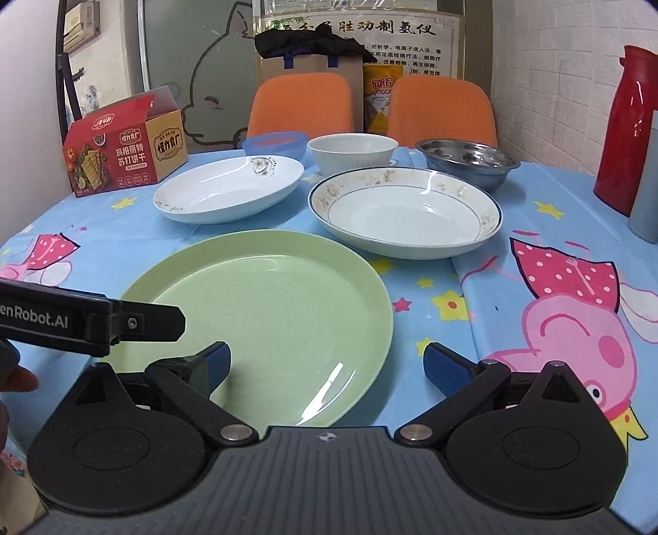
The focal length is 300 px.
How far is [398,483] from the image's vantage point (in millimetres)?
42

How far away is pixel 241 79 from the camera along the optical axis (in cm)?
127.7

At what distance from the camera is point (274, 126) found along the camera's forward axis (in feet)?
2.978

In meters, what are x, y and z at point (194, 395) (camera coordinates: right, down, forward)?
(-0.034, 0.032, 0.067)

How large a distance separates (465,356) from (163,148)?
52.1 centimetres

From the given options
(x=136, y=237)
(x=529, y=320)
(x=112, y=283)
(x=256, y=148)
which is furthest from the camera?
(x=256, y=148)

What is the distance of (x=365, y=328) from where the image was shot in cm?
17.1

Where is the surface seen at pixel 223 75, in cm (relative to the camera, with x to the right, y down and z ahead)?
(-53.5, -97.6, 127.0)

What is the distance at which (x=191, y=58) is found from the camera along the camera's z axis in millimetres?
1216

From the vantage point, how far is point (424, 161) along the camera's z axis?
44.8cm

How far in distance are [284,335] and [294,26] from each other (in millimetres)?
1455

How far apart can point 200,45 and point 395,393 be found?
5.681 feet

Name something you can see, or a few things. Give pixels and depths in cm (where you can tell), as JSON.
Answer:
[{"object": "blue-rimmed plate", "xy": [405, 214], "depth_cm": 29.4}, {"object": "red thermos", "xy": [629, 144]}, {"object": "blue bowl", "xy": [273, 144]}, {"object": "steel bowl", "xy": [466, 158]}, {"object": "red cracker box", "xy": [123, 156], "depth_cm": 40.4}, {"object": "white flower-print plate", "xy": [230, 189], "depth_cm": 37.4}]

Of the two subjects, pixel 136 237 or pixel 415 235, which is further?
pixel 136 237

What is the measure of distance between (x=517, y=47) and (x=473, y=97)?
34.6 centimetres

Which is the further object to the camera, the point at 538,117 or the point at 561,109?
the point at 538,117

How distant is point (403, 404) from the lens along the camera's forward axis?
0.137 metres

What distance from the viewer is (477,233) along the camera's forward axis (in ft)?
0.798
